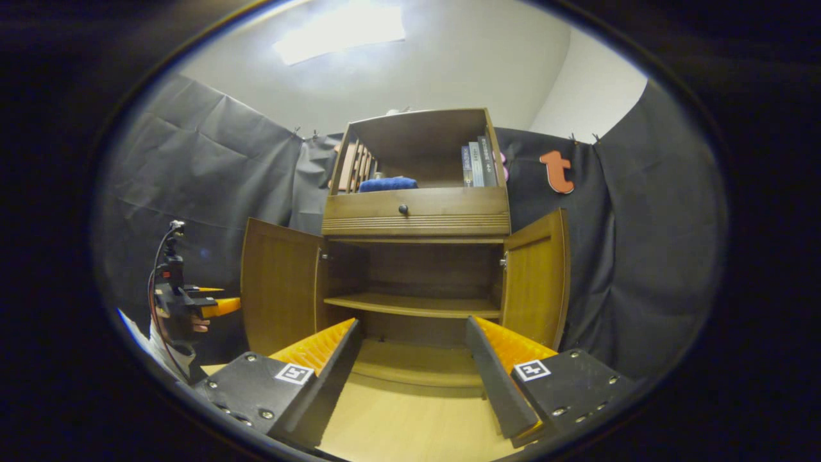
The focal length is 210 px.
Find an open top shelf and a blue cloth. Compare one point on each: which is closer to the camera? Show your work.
Open top shelf: pixel (417, 138), depth ≈ 88.2 cm
Blue cloth: pixel (387, 184), depth ≈ 62.2 cm
Depths: 62.2 < 88.2
Closer: blue cloth
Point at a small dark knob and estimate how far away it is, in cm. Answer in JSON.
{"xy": [403, 209], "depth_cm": 54.9}
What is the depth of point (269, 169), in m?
0.786
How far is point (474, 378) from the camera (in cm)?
46.2
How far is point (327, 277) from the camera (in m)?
0.623
